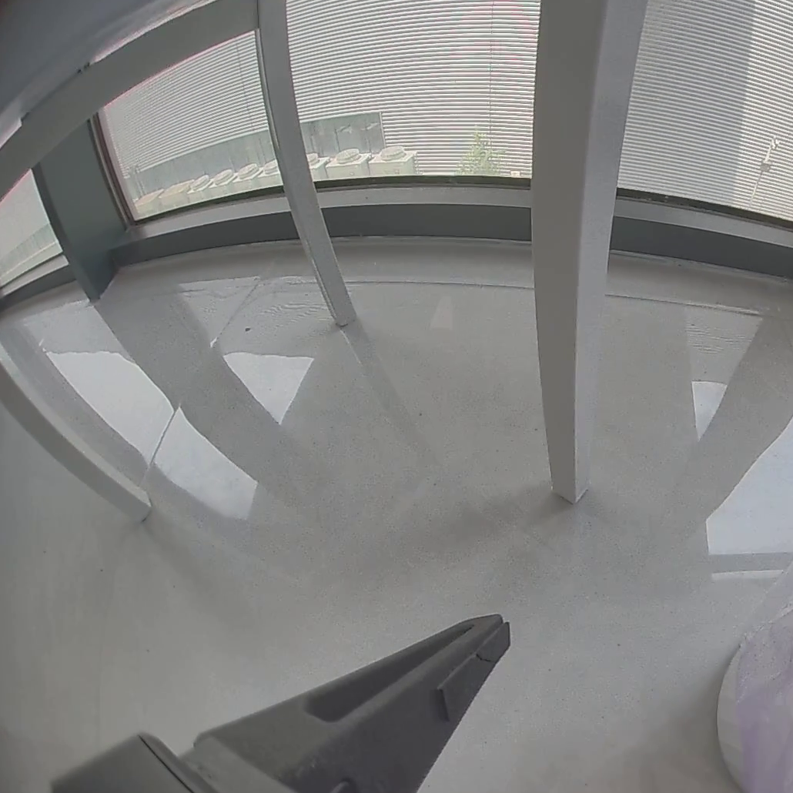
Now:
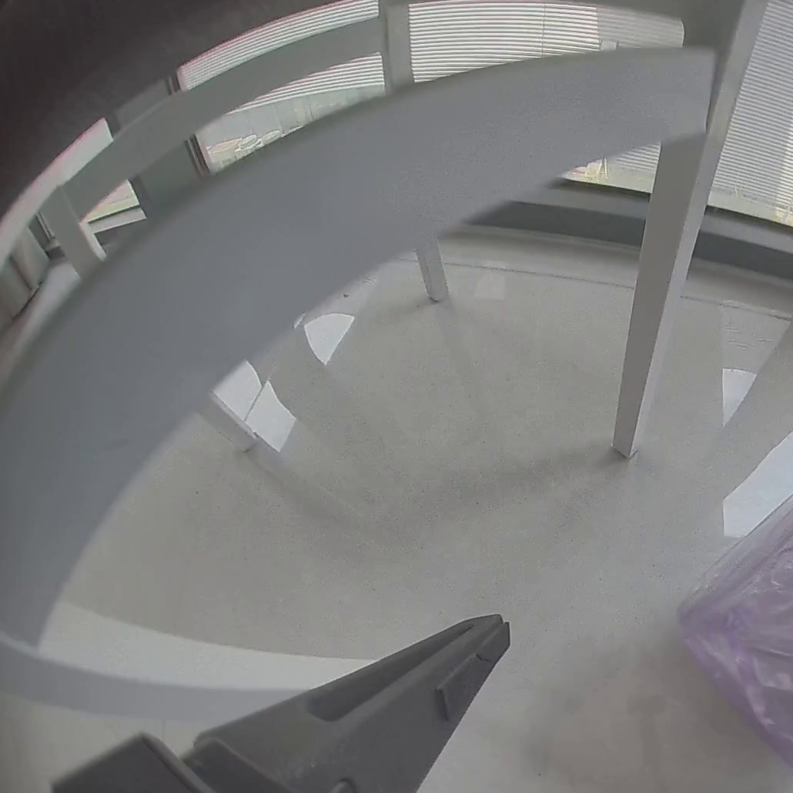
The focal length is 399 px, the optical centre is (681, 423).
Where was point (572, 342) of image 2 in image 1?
[502, 362]
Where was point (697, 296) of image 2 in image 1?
[652, 296]
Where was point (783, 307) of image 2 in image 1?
[753, 303]
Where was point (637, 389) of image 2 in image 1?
[569, 413]
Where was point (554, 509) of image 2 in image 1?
[486, 576]
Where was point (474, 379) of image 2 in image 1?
[385, 416]
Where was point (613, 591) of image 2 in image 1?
[570, 678]
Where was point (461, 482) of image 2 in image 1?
[371, 548]
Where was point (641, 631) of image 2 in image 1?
[612, 725]
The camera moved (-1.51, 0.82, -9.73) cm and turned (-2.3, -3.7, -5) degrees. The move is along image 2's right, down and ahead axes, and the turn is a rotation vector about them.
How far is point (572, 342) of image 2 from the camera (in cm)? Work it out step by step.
Match in image 1: (502, 362)
Lens distortion: too large to triangulate
Depth ≈ 51.2 cm
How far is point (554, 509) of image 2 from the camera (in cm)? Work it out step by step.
Match in image 1: (486, 576)
Lens distortion: too large to triangulate
Depth ≈ 40.5 cm
